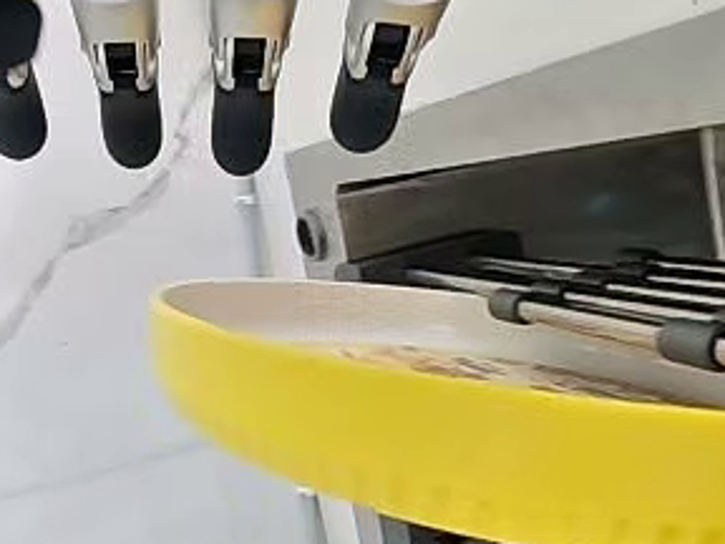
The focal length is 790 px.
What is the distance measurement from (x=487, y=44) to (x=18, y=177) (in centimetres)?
31.9

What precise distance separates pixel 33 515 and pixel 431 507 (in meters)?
0.395

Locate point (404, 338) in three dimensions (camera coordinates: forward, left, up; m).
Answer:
(0.293, -0.014, -0.024)

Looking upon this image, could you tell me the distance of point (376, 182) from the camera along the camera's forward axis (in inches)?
14.23

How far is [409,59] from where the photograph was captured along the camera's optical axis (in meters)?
0.152

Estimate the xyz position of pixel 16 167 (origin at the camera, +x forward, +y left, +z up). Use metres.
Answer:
(0.450, 0.209, 0.064)

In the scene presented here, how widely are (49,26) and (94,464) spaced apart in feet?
0.916

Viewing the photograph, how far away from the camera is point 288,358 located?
172 millimetres

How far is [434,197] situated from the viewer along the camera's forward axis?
0.364m

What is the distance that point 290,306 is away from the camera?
0.311 m

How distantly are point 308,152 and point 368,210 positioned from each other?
0.059 m

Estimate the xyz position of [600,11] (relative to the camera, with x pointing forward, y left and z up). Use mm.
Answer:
(200, -53, 60)

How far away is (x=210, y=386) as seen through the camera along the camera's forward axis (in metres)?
0.189

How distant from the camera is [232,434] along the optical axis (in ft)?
0.613

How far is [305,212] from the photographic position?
1.361 ft

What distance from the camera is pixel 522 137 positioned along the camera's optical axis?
0.236 meters
